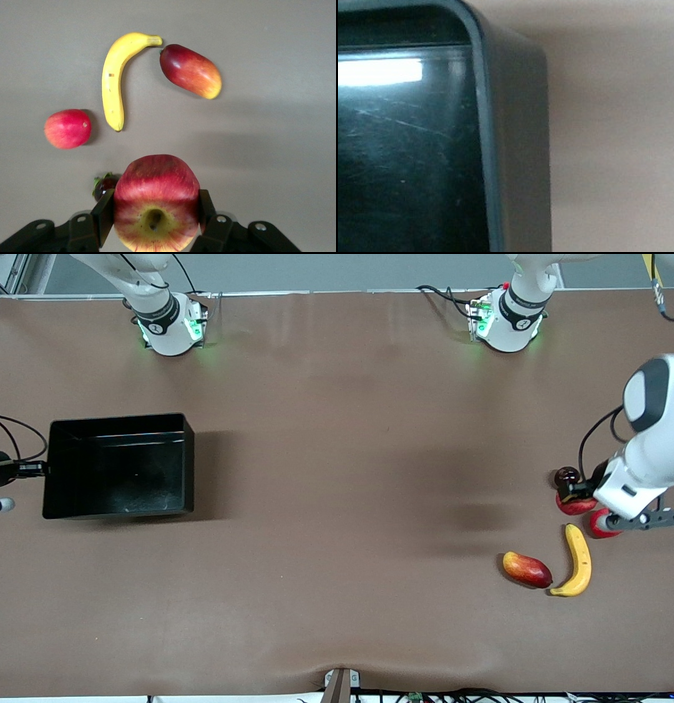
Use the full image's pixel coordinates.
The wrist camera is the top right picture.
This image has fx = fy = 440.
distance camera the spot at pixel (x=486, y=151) 12.5 cm
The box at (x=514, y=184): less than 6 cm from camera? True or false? false
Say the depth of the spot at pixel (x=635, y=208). 31.2 cm
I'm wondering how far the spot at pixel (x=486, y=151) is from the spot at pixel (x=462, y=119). 10.6 cm
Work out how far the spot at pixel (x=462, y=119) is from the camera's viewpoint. 22.9 cm
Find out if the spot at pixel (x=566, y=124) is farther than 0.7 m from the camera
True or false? false
